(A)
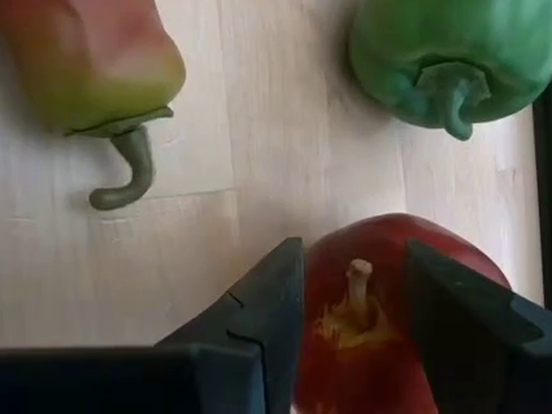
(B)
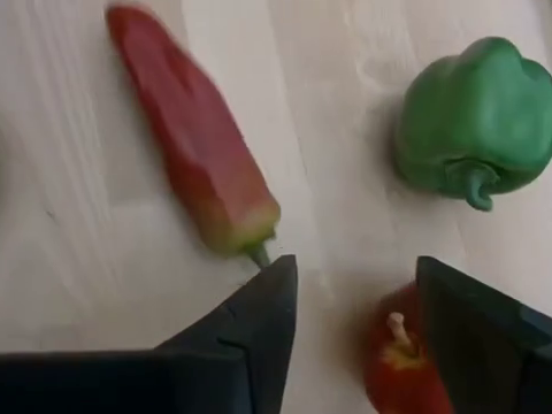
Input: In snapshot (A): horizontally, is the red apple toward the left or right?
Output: Right.
